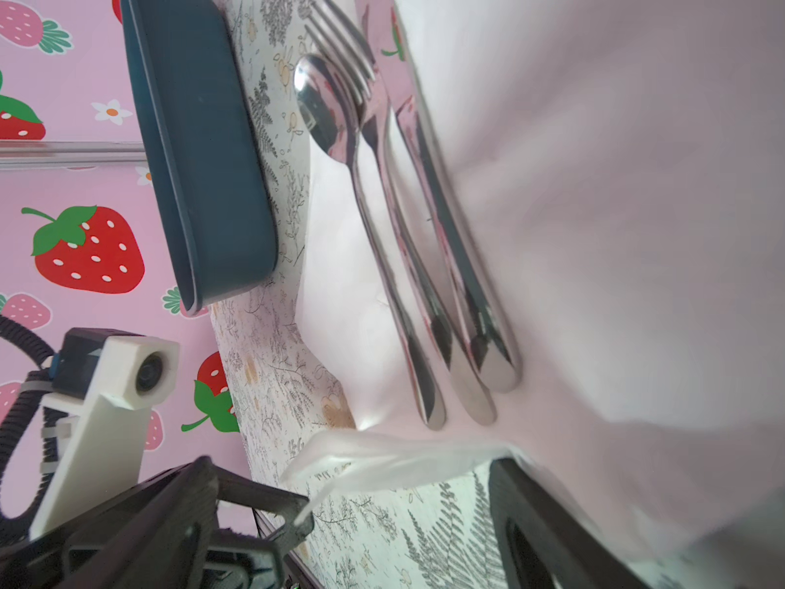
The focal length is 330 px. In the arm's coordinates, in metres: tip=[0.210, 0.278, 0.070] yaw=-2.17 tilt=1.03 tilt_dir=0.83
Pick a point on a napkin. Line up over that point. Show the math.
Napkin: at (631, 125)
Spot straight below the gripper: (474, 406)
Offset right in the picture ≈ 0.027 m
Offset up in the picture ≈ 0.086 m
Picture right, in the arm's axes = (cos(yaw), sin(yaw)) = (cos(-2.17), sin(-2.17)) = (-0.564, -0.826)
Picture up, in the arm's axes = (-sin(yaw), cos(yaw)) = (0.826, -0.564)
Move = offset right · picture right + offset up · picture up = 0.027 · (-0.564, -0.826) + 0.086 · (0.826, -0.564) = (0.056, -0.071) m
Target = tip + move = (0.210, 0.278) + (0.056, -0.071) = (0.266, 0.207) m
Length of the move = √(0.056² + (-0.071)²) = 0.090 m
Lined up before moving (within 0.02 m)? 0.090 ≥ 0.02, so no
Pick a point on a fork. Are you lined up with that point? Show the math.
Fork: at (330, 27)
Spot straight below the gripper: (474, 406)
Offset right in the picture ≈ -0.098 m
Offset up in the picture ≈ 0.134 m
Picture right, in the arm's axes = (cos(yaw), sin(yaw)) = (cos(-2.17), sin(-2.17)) = (-0.564, -0.826)
Picture up, in the arm's axes = (-sin(yaw), cos(yaw)) = (0.826, -0.564)
Move = offset right · picture right + offset up · picture up = -0.098 · (-0.564, -0.826) + 0.134 · (0.826, -0.564) = (0.166, 0.005) m
Target = tip + move = (0.210, 0.278) + (0.166, 0.005) = (0.376, 0.283) m
Length of the move = √(0.166² + 0.005²) = 0.166 m
Lined up (within 0.02 m)? 0.166 ≥ 0.02, so no
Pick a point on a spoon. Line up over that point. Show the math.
Spoon: at (324, 101)
Spot straight below the gripper: (474, 406)
Offset right in the picture ≈ -0.082 m
Offset up in the picture ≈ 0.103 m
Picture right, in the arm's axes = (cos(yaw), sin(yaw)) = (cos(-2.17), sin(-2.17)) = (-0.564, -0.826)
Picture up, in the arm's axes = (-sin(yaw), cos(yaw)) = (0.826, -0.564)
Move = offset right · picture right + offset up · picture up = -0.082 · (-0.564, -0.826) + 0.103 · (0.826, -0.564) = (0.131, 0.010) m
Target = tip + move = (0.210, 0.278) + (0.131, 0.010) = (0.341, 0.288) m
Length of the move = √(0.131² + 0.010²) = 0.131 m
Lined up before moving (within 0.02 m)? 0.131 ≥ 0.02, so no
